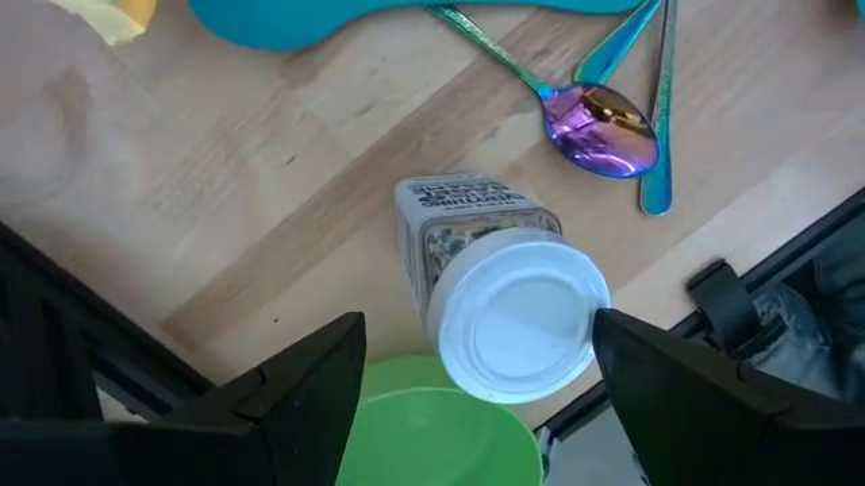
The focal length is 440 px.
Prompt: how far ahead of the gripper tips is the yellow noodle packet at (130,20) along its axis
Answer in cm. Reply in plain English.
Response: Looking down the gripper's axis, the fingertips are behind the yellow noodle packet at (130,20) by 4.4 centimetres.

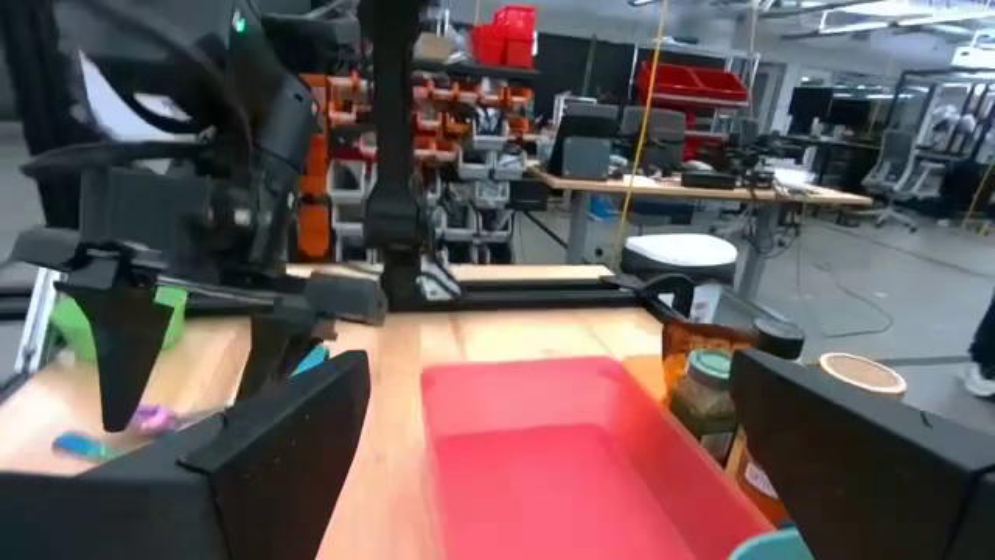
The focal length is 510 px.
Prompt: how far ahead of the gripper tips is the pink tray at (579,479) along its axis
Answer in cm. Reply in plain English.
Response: Looking down the gripper's axis, the fingertips are behind the pink tray at (579,479) by 23.6 centimetres.

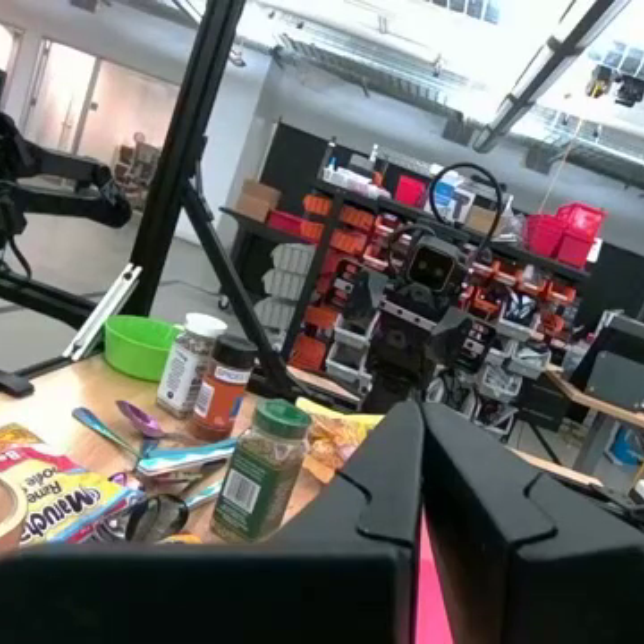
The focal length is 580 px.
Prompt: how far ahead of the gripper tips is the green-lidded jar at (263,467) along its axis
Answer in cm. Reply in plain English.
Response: Looking down the gripper's axis, the fingertips are behind the green-lidded jar at (263,467) by 26.7 centimetres.

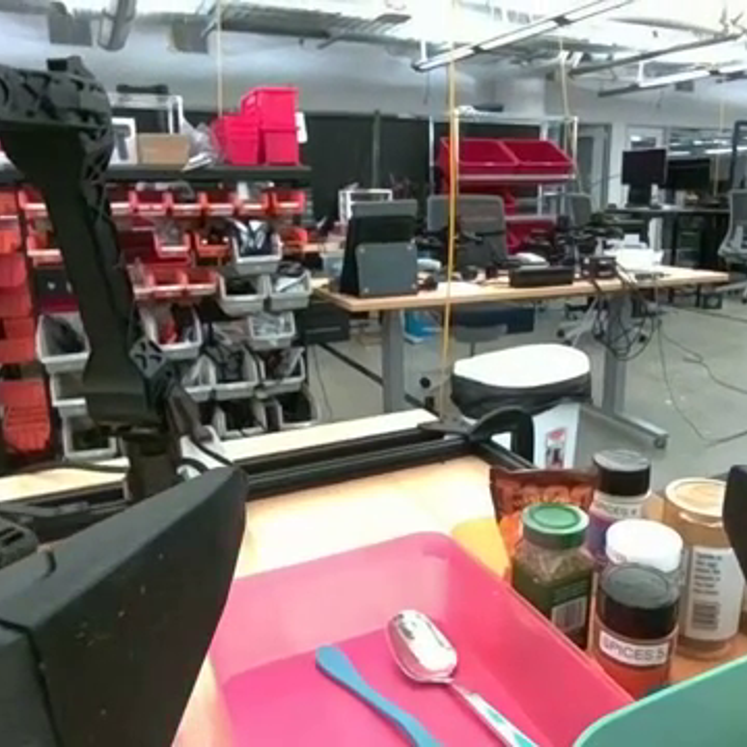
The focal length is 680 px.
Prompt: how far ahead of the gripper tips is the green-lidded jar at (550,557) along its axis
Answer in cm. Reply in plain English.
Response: Looking down the gripper's axis, the fingertips are behind the green-lidded jar at (550,557) by 26.7 centimetres.

